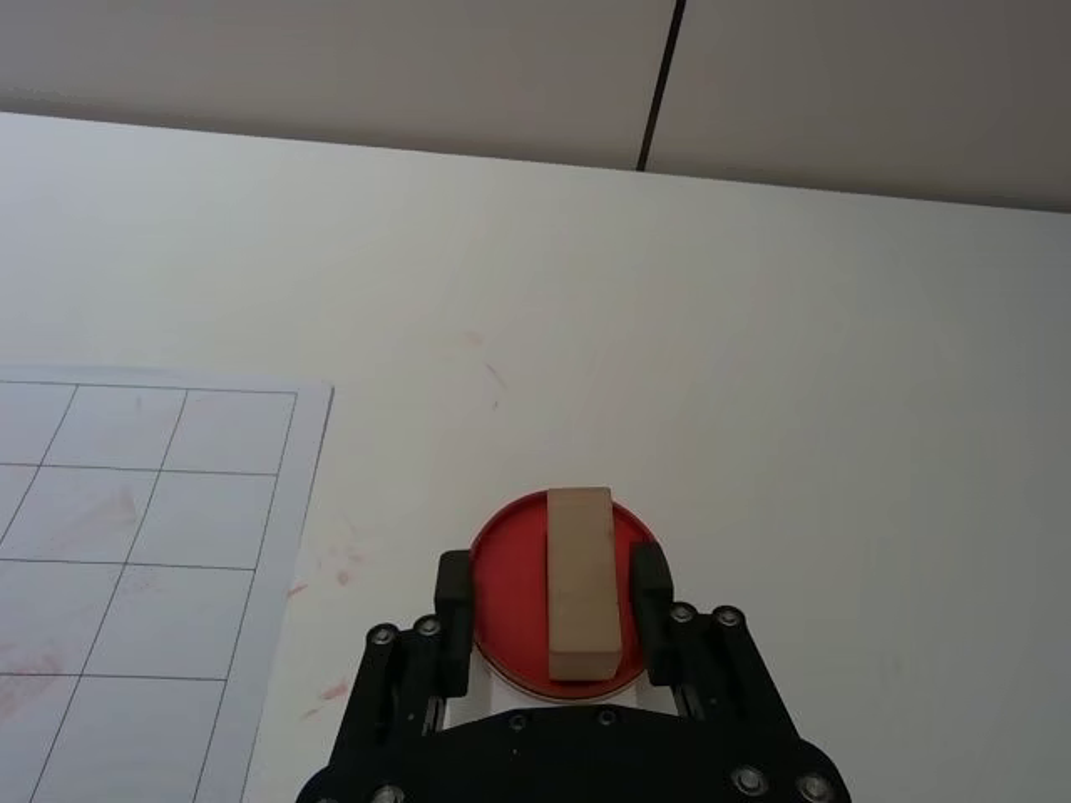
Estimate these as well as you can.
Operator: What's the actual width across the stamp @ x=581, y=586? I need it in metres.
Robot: about 0.018m
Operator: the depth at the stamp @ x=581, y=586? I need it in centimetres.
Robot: about 17.5cm
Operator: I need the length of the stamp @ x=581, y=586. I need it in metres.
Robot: about 0.053m
